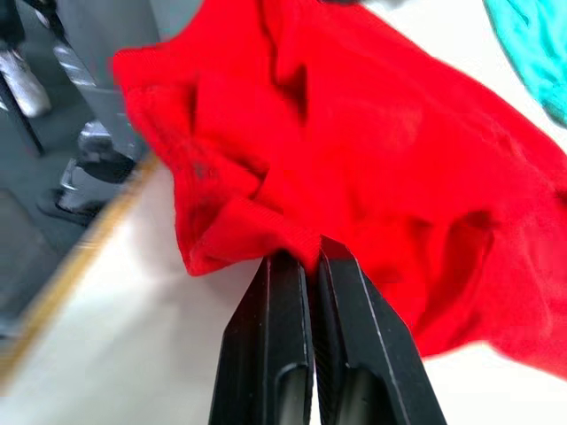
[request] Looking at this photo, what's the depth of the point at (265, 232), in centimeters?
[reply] The point at (265, 232) lies at roughly 8.0 cm from the camera.
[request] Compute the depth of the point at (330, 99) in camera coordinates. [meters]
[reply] In this image, the depth of the point at (330, 99) is roughly 0.132 m.
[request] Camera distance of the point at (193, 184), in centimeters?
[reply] From the viewpoint of this photo, the point at (193, 184) is 10.3 cm away.
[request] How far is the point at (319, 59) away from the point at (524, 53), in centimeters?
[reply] As the crow flies, the point at (319, 59) to the point at (524, 53) is 32.6 cm.
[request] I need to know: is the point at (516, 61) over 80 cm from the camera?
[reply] nope
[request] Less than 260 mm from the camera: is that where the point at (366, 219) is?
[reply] yep
